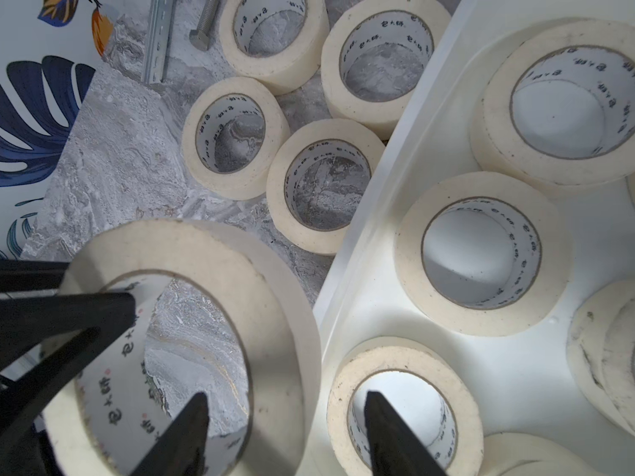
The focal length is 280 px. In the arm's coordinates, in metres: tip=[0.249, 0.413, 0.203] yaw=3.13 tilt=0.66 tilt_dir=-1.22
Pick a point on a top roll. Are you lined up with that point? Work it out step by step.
Top roll: at (283, 71)
Spot straight below the gripper: (291, 410)
Error right in the image ≈ -0.052 m
Error up in the image ≈ 0.247 m
Image right, in the arm's axes = (cos(yaw), sin(yaw)) = (cos(3.13), sin(3.13)) = (-1.000, 0.012)
Image up, in the arm's axes = (-sin(yaw), cos(yaw)) = (-0.012, -1.000)
Move = error right × image right + error up × image up = -0.052 × (-1.000, 0.012) + 0.247 × (-0.012, -1.000) = (0.049, -0.248) m
Goal = tip + move = (0.249, 0.413) + (0.049, -0.248) = (0.298, 0.165) m
Distance to move = √(0.049² + (-0.248)²) = 0.253 m
Lined up (within 0.02 m)? 0.253 ≥ 0.02, so no
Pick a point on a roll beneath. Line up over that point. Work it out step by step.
Roll beneath: at (613, 319)
Spot straight below the gripper: (291, 410)
Error right in the image ≈ 0.186 m
Error up in the image ≈ 0.021 m
Image right, in the arm's axes = (cos(yaw), sin(yaw)) = (cos(3.13), sin(3.13)) = (-1.000, 0.012)
Image up, in the arm's axes = (-sin(yaw), cos(yaw)) = (-0.012, -1.000)
Move = error right × image right + error up × image up = 0.186 × (-1.000, 0.012) + 0.021 × (-0.012, -1.000) = (-0.186, -0.019) m
Goal = tip + move = (0.249, 0.413) + (-0.186, -0.019) = (0.063, 0.394) m
Distance to move = √((-0.186)² + (-0.019)²) = 0.187 m
Already lined up (within 0.02 m)? 0.187 ≥ 0.02, so no
